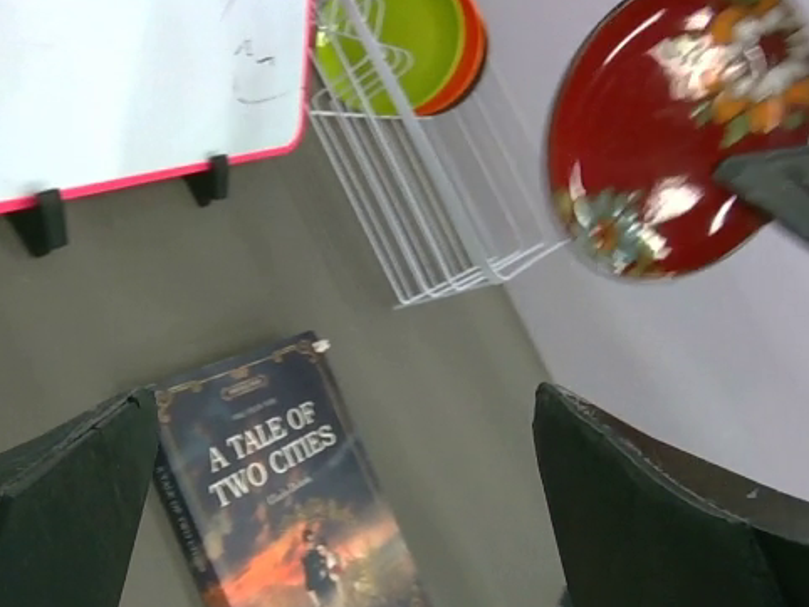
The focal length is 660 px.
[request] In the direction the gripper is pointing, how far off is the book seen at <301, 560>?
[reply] 5.6 cm
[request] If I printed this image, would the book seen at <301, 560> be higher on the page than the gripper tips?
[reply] No
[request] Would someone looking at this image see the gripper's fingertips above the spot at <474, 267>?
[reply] No
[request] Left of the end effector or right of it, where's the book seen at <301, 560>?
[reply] Left
